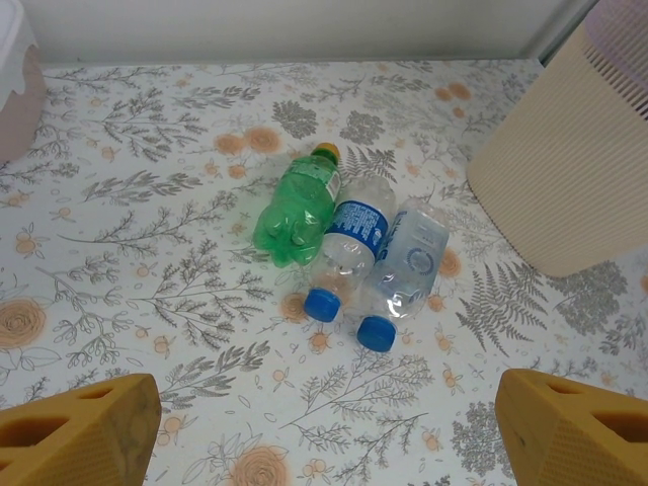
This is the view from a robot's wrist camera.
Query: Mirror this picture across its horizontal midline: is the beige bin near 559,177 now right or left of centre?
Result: right
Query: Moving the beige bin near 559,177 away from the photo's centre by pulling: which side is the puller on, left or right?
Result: right
